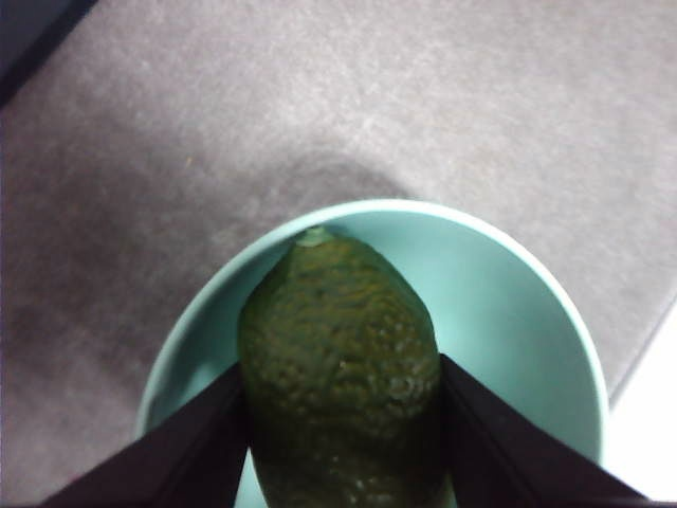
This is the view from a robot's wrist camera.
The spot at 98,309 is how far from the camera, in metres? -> Depth: 0.161 m.
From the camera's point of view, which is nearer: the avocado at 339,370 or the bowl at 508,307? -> The avocado is closest.
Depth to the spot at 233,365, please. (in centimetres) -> Approximately 11.5 cm.
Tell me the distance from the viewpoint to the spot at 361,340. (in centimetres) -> The depth is 10.1 cm.
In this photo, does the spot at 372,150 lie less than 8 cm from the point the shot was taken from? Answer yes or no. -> No
